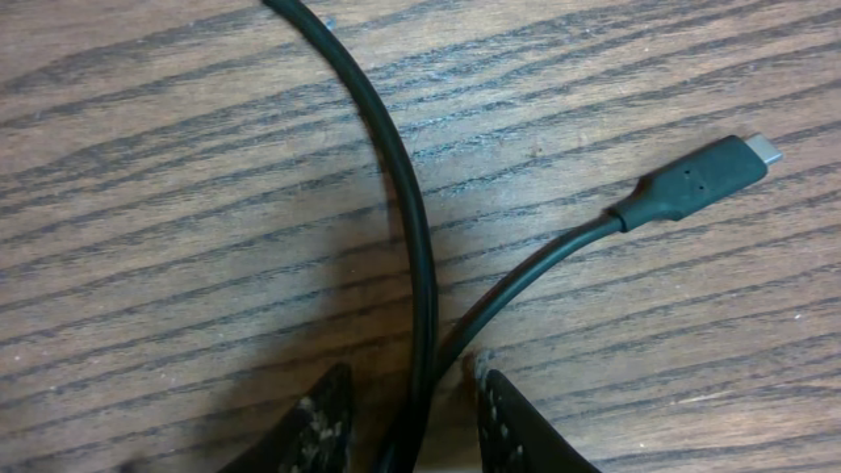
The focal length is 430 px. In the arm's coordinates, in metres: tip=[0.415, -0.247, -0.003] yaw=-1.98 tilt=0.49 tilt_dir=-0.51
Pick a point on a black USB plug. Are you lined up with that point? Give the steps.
Black USB plug: at (728, 164)
Where the gripper would land: (417, 385)
Gap right in the image ≈ 0.072 m
Gap up in the image ≈ 0.052 m
Image right, in the arm's axes = (cos(yaw), sin(yaw)) = (cos(-1.98), sin(-1.98)) = (-0.398, -0.917)
Image up, in the arm's axes = (-sin(yaw), cos(yaw)) = (0.917, -0.398)
Move = gap right × image right + gap up × image up = 0.072 × (-0.398, -0.917) + 0.052 × (0.917, -0.398) = (0.019, -0.087) m
Target = tip + move = (0.415, -0.247) + (0.019, -0.087) = (0.434, -0.334) m
Distance to move = √(0.019² + (-0.087)²) = 0.089 m
Lined up (within 0.02 m)? 0.089 ≥ 0.02, so no
